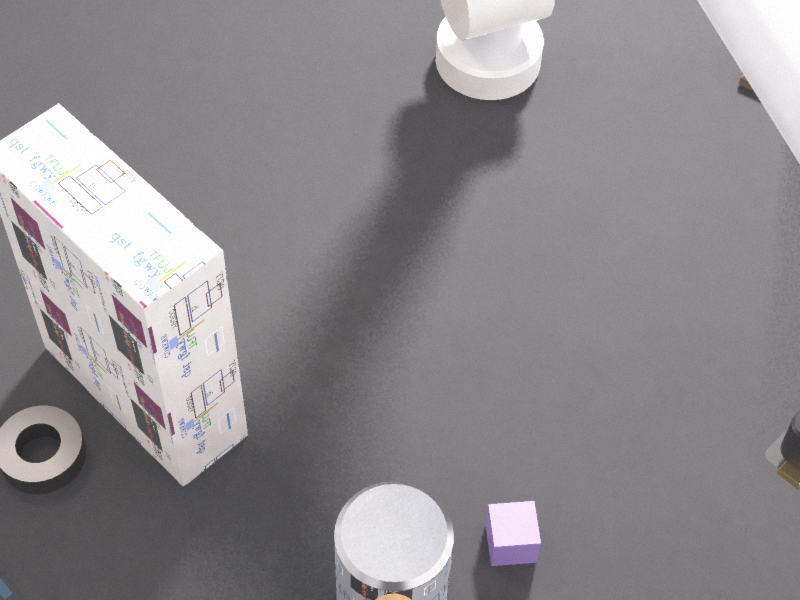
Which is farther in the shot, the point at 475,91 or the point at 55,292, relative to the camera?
the point at 475,91

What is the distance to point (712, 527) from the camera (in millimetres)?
1032

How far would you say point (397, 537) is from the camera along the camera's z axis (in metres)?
0.903

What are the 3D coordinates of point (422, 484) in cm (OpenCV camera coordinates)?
(1.6, 13.2, 104.7)

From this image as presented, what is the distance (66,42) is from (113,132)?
11.5 centimetres

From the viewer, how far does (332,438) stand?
106.6cm

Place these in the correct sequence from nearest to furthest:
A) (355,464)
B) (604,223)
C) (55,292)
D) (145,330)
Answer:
(145,330) < (55,292) < (355,464) < (604,223)

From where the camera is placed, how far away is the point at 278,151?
1.217m

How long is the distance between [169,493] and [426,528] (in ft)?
0.731

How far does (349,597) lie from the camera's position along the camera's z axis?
927mm

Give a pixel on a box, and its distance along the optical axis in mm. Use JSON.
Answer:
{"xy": [124, 292], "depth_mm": 862}

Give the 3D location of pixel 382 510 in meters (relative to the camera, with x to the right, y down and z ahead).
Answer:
(-0.011, 0.131, 0.913)

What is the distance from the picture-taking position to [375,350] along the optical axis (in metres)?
1.109

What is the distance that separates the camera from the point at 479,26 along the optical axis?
1181 mm

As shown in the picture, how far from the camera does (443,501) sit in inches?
40.92

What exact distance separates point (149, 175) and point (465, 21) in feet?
0.938

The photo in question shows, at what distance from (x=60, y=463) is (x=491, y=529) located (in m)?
0.305

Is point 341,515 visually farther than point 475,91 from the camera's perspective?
No

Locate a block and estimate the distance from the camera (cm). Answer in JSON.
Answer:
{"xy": [512, 533], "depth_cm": 99.2}
